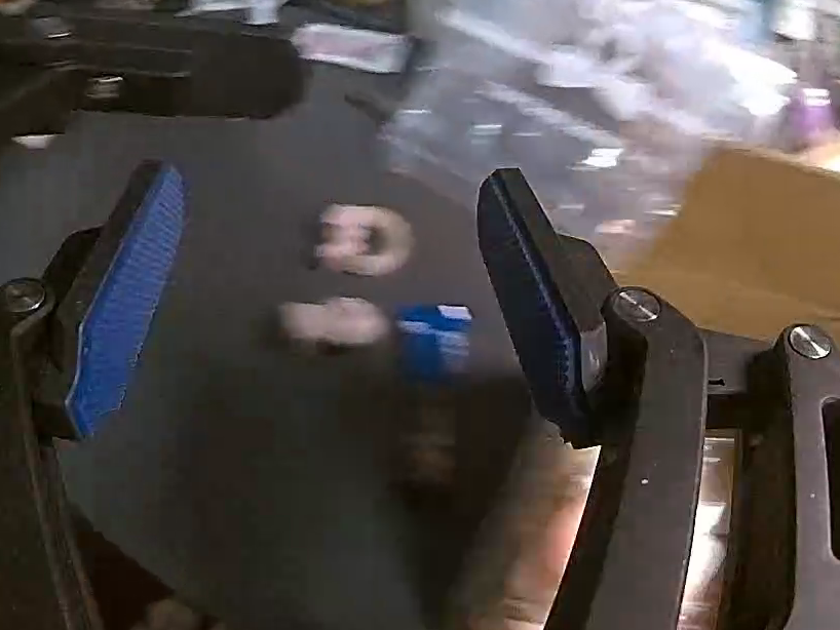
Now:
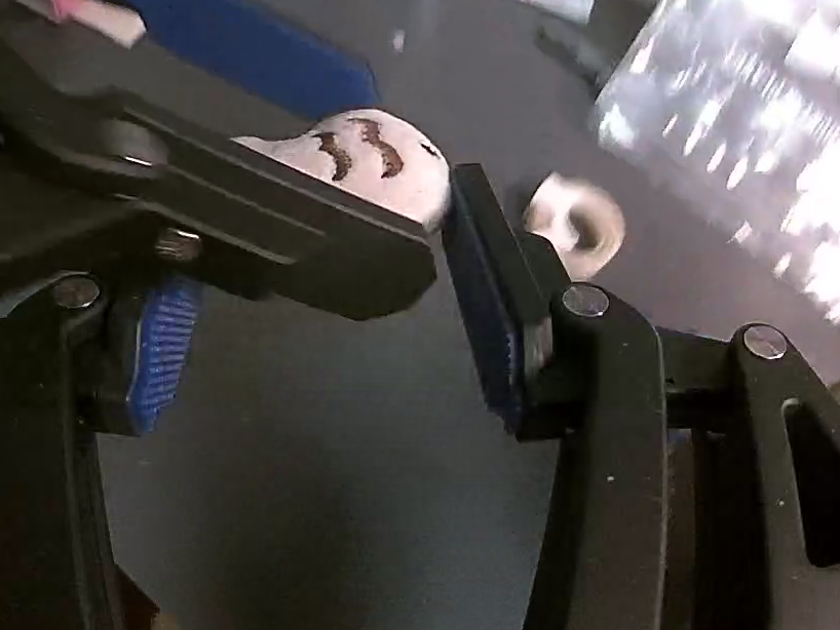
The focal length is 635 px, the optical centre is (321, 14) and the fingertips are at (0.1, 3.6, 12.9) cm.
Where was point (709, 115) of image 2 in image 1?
[482, 135]
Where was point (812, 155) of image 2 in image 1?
[577, 154]
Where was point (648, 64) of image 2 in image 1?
[422, 102]
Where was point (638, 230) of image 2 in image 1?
[423, 234]
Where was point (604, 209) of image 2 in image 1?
[385, 221]
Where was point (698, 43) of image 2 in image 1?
[464, 79]
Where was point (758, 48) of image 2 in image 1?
[515, 75]
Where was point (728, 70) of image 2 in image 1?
[494, 96]
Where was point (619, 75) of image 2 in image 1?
[399, 115]
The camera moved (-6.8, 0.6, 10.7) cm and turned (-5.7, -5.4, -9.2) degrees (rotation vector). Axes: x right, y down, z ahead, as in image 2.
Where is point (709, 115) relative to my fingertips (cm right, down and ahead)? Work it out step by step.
In image 1: (482, 135)
Lens distortion: too large to triangulate
Depth by eye ~ 26.8 cm
Right of the camera ~ 19.1 cm
Down from the camera ~ 5.0 cm
From the fingertips = (right, down, depth) - fingertips = (19.1, 5.0, 26.8) - (0.1, 3.6, 12.9) = (19.0, 1.4, 13.9) cm
Would closing now pinch that exact spot? no
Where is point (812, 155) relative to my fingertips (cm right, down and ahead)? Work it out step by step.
In image 1: (577, 154)
Lens distortion: too large to triangulate
Depth by eye ~ 23.7 cm
Right of the camera ~ 24.1 cm
Down from the camera ~ 6.9 cm
From the fingertips = (right, down, depth) - fingertips = (24.1, 6.9, 23.7) - (0.1, 3.6, 12.9) = (24.0, 3.3, 10.8) cm
Would closing now pinch that exact spot? no
